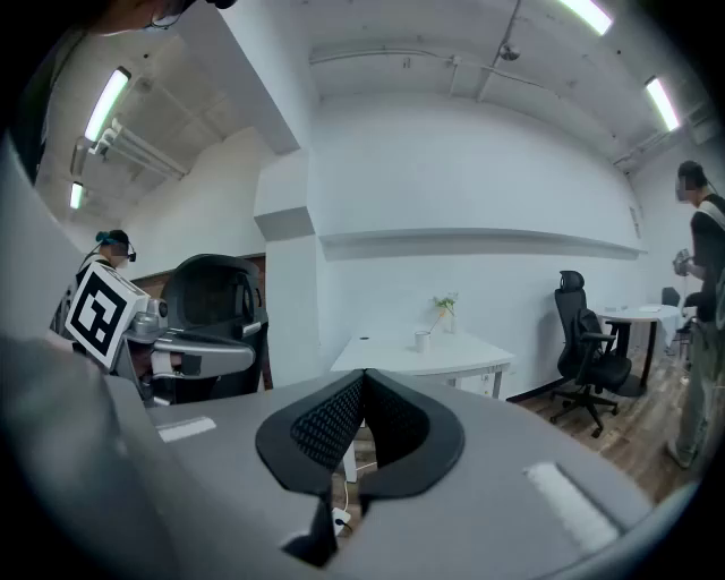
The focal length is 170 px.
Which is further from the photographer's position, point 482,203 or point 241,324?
point 482,203

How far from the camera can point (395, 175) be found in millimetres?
1115

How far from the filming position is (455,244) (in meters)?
1.191

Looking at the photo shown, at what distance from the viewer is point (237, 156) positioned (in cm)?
133.7

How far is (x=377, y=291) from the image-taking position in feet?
4.045

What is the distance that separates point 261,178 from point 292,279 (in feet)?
2.695

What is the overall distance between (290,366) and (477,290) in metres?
1.472

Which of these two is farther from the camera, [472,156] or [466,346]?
[472,156]

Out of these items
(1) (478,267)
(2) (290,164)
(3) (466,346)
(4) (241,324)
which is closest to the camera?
(4) (241,324)

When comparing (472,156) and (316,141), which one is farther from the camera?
(316,141)

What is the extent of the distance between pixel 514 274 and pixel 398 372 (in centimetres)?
127.7

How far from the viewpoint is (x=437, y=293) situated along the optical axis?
1.185 m

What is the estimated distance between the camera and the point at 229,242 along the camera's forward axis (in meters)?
1.274

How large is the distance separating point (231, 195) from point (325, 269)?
4.162 ft

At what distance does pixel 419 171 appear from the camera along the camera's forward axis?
3.610 ft

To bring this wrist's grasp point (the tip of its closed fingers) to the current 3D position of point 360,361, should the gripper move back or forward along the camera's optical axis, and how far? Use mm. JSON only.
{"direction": "forward", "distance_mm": 626}

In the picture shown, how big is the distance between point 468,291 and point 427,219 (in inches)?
24.02

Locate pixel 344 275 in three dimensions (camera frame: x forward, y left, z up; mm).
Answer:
(1266, 141, 93)

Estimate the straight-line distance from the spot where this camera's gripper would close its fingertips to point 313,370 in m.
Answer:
1.132

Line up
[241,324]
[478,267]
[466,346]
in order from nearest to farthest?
[241,324] < [466,346] < [478,267]

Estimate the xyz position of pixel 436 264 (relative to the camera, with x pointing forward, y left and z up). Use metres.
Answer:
(1.198, -0.538, 0.175)

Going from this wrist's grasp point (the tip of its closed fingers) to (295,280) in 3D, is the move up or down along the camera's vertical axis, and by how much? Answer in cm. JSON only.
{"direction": "up", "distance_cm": 10.7}

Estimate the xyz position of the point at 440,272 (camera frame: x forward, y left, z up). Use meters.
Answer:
(1.192, -0.561, 0.116)

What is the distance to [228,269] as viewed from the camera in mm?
333

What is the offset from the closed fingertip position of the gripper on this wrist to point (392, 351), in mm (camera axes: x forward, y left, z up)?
(738, -155, -275)

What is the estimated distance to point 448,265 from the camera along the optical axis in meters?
1.189

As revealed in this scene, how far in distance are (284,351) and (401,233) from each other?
46.29 inches
